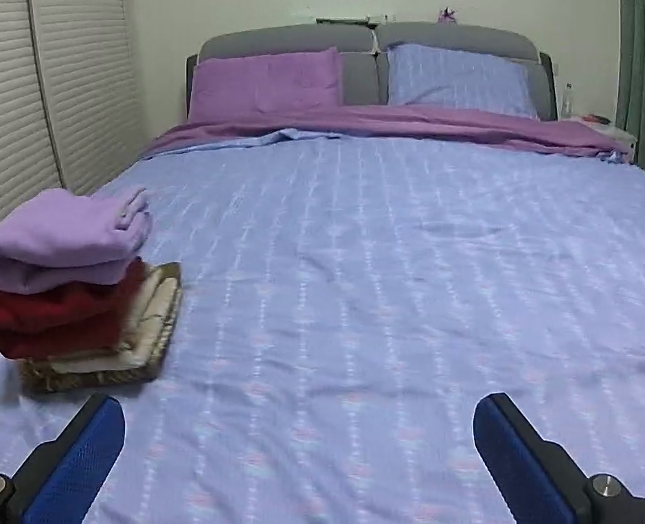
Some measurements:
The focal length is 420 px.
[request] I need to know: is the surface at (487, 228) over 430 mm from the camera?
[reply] Yes.
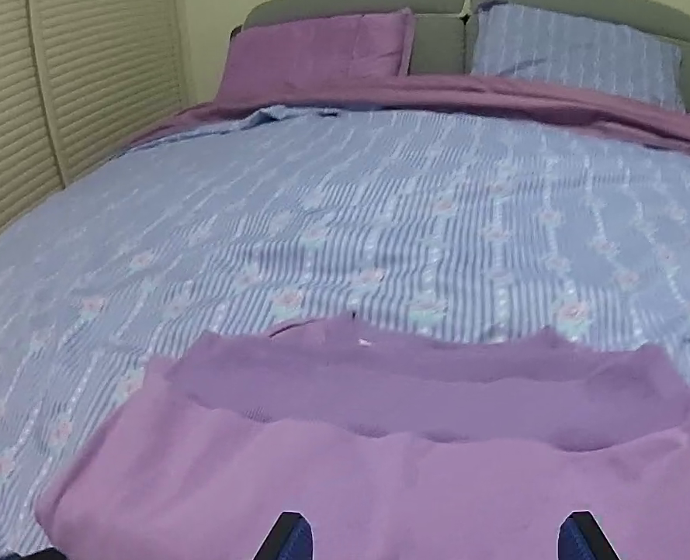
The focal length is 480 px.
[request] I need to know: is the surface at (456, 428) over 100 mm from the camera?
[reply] Yes.
